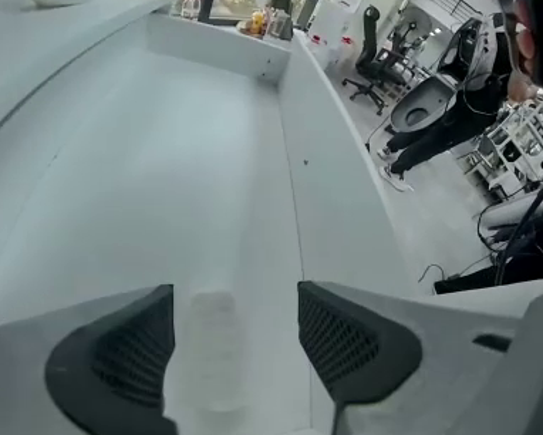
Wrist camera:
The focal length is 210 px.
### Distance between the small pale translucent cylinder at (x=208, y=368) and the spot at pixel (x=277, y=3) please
90.8 inches

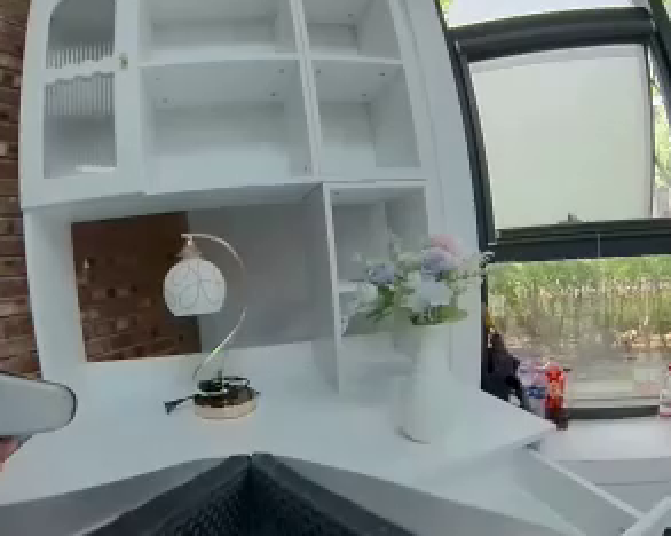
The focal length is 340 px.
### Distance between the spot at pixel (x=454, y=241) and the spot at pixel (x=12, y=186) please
46.1 inches

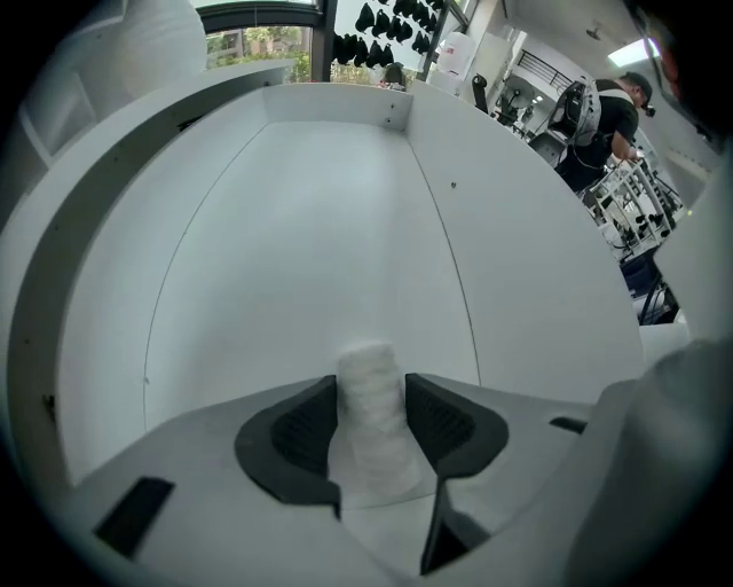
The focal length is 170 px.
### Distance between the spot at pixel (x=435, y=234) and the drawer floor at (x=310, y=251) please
4.9 inches

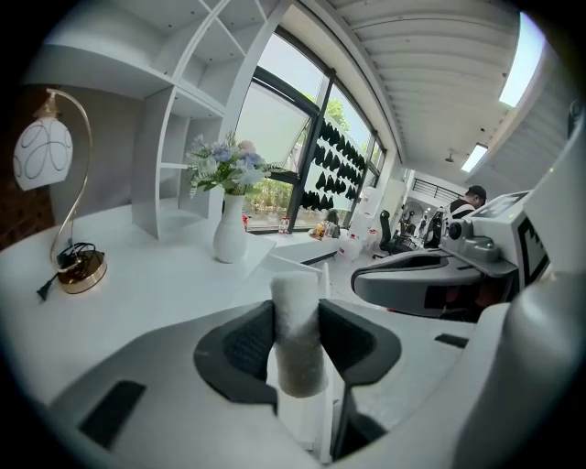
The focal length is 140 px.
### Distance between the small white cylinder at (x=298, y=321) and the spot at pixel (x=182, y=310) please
10.7 inches

